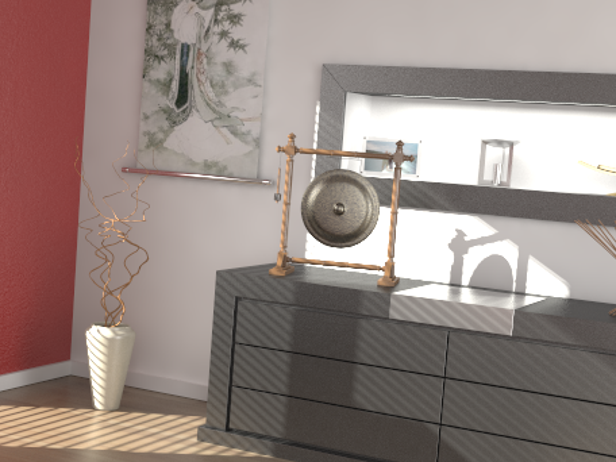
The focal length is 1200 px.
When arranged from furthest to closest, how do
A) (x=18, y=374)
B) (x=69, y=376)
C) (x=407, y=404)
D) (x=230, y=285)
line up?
1. (x=69, y=376)
2. (x=18, y=374)
3. (x=230, y=285)
4. (x=407, y=404)

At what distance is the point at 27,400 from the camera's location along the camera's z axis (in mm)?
4577

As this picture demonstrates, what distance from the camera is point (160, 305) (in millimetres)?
4925

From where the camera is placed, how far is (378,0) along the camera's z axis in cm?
447

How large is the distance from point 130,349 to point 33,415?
0.44 metres

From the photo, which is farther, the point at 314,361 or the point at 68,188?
the point at 68,188

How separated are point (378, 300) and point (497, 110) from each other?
105cm

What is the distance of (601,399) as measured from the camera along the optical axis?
143 inches

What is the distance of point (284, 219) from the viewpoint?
423cm

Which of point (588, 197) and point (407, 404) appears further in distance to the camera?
point (588, 197)

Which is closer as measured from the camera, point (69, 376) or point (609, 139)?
point (609, 139)

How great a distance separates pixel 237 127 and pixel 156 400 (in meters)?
1.14

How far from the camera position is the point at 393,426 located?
3.90 m

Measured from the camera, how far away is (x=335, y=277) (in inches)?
167

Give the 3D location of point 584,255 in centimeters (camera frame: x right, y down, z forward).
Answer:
(94, 9, 419)

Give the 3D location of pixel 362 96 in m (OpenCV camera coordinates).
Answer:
(0.21, -0.52, 4.68)

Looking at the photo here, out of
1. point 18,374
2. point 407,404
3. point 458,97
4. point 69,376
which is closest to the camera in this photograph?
point 407,404

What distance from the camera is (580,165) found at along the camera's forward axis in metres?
4.44

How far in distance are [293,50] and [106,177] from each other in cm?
100

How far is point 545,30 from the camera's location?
422 cm

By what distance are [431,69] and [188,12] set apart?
3.47 ft

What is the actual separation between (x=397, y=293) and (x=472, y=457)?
561 millimetres

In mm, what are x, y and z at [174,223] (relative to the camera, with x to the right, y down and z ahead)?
(-546, -30, 4884)
